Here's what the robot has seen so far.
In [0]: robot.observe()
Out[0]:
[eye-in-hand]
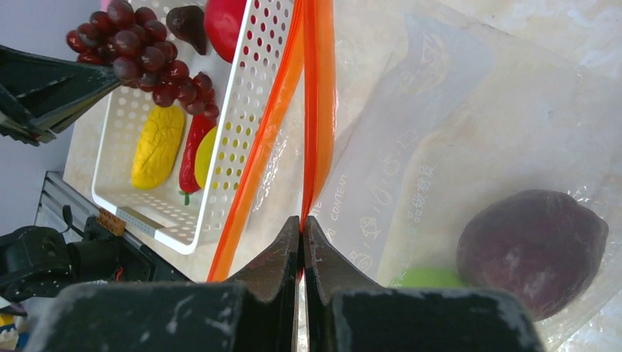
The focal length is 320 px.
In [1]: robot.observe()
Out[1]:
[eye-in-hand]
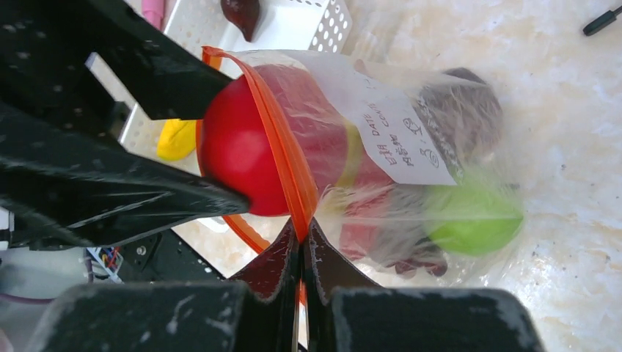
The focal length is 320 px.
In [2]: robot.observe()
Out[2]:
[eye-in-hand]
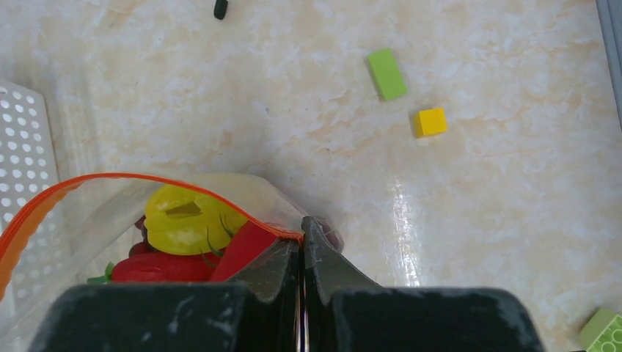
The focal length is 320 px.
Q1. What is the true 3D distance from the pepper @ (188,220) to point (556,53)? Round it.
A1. approximately 41cm

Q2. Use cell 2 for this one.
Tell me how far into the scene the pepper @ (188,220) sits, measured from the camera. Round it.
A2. approximately 23cm

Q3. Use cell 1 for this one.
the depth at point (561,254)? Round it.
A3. approximately 28cm

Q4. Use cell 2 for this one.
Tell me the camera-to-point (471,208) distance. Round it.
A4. approximately 34cm

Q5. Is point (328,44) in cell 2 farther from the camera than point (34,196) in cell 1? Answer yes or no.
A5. yes

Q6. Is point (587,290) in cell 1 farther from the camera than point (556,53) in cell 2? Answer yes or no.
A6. no

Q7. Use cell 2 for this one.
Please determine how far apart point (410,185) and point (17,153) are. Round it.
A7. approximately 42cm

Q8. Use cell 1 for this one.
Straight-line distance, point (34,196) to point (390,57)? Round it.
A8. approximately 34cm

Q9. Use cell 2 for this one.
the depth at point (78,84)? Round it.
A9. approximately 38cm

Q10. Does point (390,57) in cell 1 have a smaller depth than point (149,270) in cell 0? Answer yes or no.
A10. yes

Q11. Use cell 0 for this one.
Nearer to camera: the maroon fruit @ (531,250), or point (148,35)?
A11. the maroon fruit @ (531,250)

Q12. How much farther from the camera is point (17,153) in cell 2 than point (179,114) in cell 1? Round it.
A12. 13cm

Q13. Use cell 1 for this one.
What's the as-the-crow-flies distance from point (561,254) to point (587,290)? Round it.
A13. approximately 3cm

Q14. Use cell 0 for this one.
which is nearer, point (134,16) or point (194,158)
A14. point (134,16)

